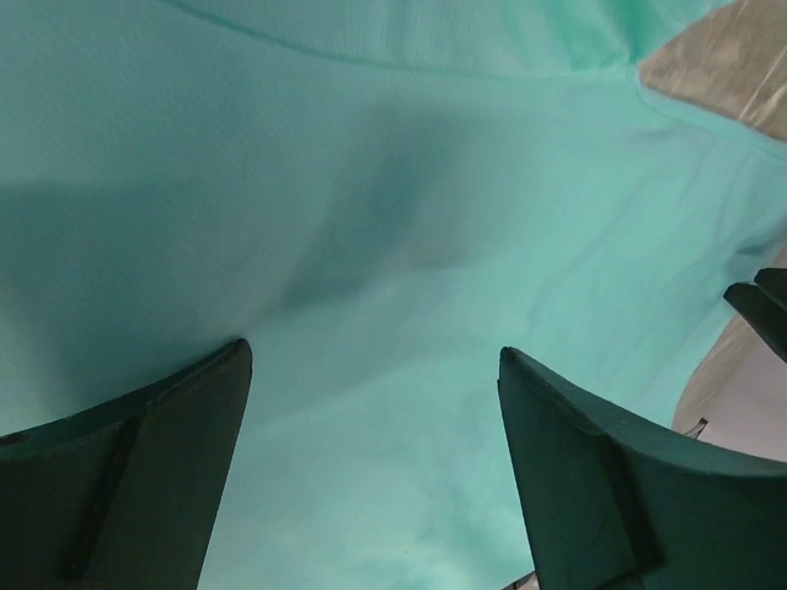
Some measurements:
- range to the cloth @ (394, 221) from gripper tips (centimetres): 4.3
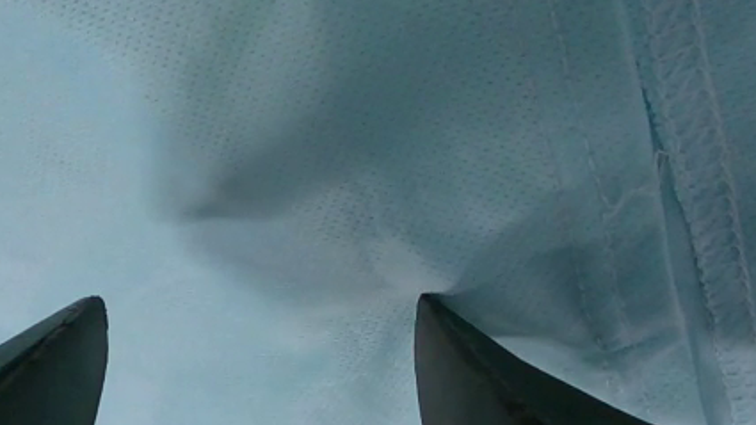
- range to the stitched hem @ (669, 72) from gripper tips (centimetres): 8.8
